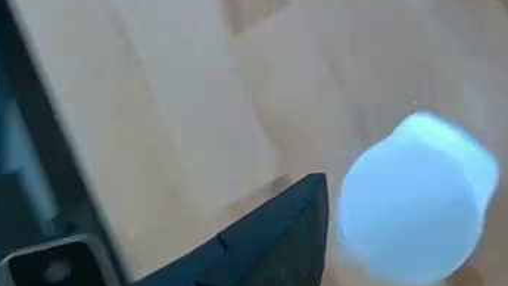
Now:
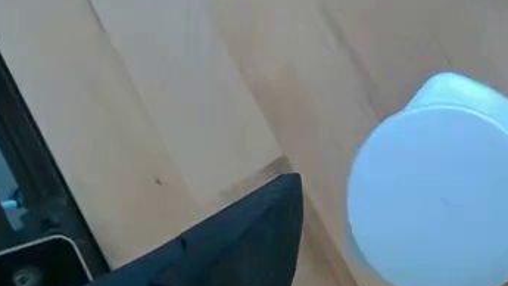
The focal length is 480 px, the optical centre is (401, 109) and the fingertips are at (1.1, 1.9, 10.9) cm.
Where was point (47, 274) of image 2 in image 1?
[74, 270]
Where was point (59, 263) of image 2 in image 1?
[83, 260]
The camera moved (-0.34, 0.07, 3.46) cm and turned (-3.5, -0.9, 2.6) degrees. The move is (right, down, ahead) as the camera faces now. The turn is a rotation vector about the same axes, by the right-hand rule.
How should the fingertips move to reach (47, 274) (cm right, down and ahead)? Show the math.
Same point in image 1: (74, 270)
Lens distortion: small
With the camera's turn undone = (74, 270) rotated by (3.5, 0.9, -2.6) degrees = (98, 250)
Parallax in x = 98 − 47 = 51 px
Pixels from centre = 98 − 401 = -303 px
Depth = (focal length × move right − pixels from centre × move ahead) / parallax = (480 × (-0.34) − (-303) × 3.46) / 51 = (-163.2 − (-1048.38)) / 51 = 885.18 / 51 = 17.4 cm
Right of the camera ≈ -13.0 cm
Down from the camera ≈ 6.1 cm
Offset = (right, down, depth) − fingertips = (-13.0, 6.1, 17.4) − (1.1, 1.9, 10.9) = (-14.1, 4.2, 6.5) cm
If I closed now, would that point be between the fingertips? no
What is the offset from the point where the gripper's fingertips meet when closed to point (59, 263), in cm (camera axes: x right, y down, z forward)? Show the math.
Same point in image 1: (83, 260)
Lens distortion: small
With the camera's turn undone = (83, 260) rotated by (3.5, 0.9, -2.6) degrees = (106, 241)
Parallax in x = 106 − 59 = 47 px
Pixels from centre = 106 − 401 = -295 px
Depth = (focal length × move right − pixels from centre × move ahead) / parallax = (480 × (-0.34) − (-295) × 3.46) / 47 = (-163.2 − (-1020.7)) / 47 = 857.5 / 47 = 18.2 cm
Right of the camera ≈ -13.2 cm
Down from the camera ≈ 5.9 cm
Offset = (right, down, depth) − fingertips = (-13.2, 5.9, 18.2) − (1.1, 1.9, 10.9) = (-14.3, 4.0, 7.3) cm
If I closed now, would that point be between the fingertips? no
